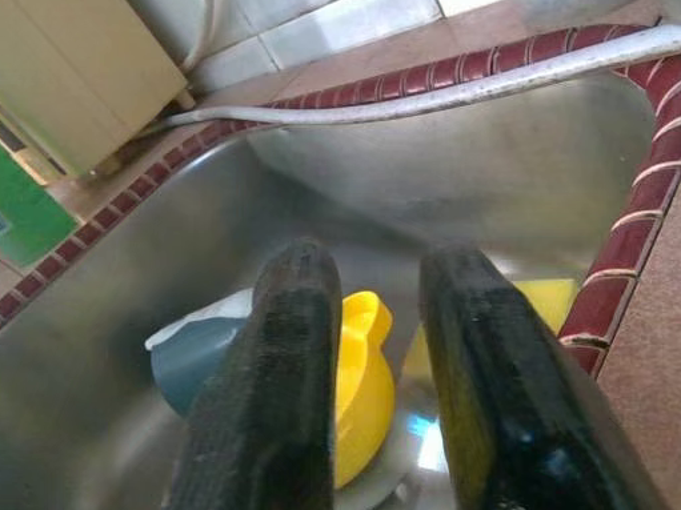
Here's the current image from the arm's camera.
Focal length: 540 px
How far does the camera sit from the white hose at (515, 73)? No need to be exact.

Maybe 22 cm.

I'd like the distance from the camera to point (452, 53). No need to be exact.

I'd say 28 cm.

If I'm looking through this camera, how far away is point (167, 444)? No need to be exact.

It's about 41 cm away.

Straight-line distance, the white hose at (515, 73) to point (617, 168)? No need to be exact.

Estimated: 6 cm.

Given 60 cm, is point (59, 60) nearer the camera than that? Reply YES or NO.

YES

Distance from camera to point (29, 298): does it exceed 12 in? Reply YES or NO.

YES

